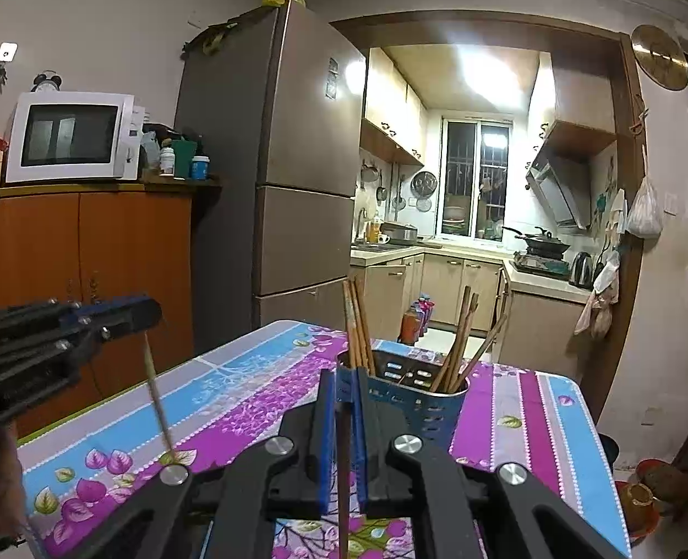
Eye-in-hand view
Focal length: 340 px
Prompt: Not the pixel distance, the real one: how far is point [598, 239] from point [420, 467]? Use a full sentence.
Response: As the crow flies, point [598, 239] to point [420, 467] is 2.142 meters.

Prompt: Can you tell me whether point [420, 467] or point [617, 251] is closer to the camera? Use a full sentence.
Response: Between point [420, 467] and point [617, 251], the lens is nearest to point [420, 467].

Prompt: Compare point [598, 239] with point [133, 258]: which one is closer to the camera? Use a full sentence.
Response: Of point [598, 239] and point [133, 258], the shallower in depth is point [133, 258].

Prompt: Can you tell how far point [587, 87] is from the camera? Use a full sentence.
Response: The depth of point [587, 87] is 1.204 meters.

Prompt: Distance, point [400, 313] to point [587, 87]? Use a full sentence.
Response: From point [400, 313] to point [587, 87] it is 1.855 meters.

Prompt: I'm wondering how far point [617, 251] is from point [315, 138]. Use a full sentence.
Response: Point [315, 138] and point [617, 251] sit about 1.377 meters from each other.

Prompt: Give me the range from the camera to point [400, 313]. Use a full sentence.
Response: From the lens, point [400, 313] is about 2.244 meters away.

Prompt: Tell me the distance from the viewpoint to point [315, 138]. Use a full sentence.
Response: Looking through the camera, point [315, 138] is about 1.125 meters away.

